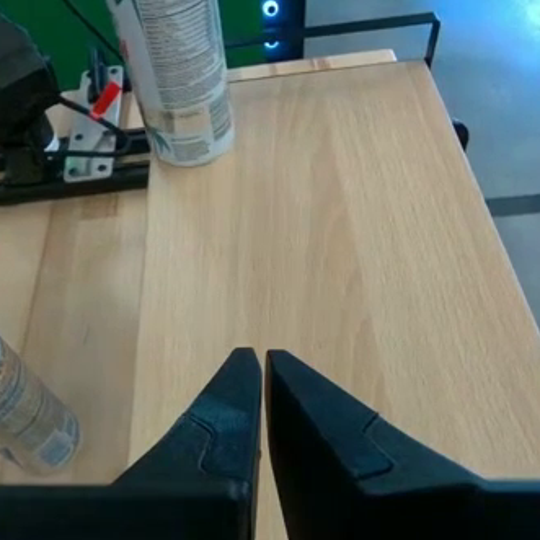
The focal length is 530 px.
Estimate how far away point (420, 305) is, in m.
0.27
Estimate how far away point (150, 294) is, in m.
0.29
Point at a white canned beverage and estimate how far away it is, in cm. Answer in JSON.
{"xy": [167, 26], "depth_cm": 26.6}
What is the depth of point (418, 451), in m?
0.07
